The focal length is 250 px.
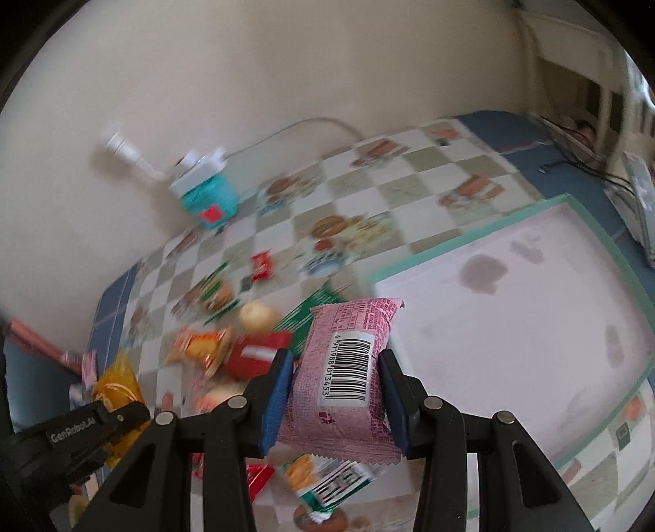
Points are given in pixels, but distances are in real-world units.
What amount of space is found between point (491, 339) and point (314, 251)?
22.8cm

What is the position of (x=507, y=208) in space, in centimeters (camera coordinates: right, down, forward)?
(22.2, -10.1, 25.2)

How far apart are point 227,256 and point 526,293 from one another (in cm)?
40.8

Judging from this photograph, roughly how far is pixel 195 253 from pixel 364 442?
45.3 centimetres

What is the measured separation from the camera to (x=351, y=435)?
0.093 metres

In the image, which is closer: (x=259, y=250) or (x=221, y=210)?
(x=259, y=250)

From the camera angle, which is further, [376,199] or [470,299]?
[376,199]

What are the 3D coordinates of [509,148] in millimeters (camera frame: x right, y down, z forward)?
(302, -239, 301)

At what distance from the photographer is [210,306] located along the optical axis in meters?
0.307

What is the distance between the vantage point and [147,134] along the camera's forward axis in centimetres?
30.6

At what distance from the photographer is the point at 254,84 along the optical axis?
0.997 ft

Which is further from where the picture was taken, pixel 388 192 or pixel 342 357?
pixel 388 192

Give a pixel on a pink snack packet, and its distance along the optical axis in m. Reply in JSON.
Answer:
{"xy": [342, 377], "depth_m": 0.101}

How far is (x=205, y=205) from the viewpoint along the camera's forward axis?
394 millimetres

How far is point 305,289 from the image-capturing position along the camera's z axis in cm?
29.3

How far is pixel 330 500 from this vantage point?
0.479ft

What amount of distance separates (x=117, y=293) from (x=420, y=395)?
2.481 ft

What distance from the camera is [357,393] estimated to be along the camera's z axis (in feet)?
0.317
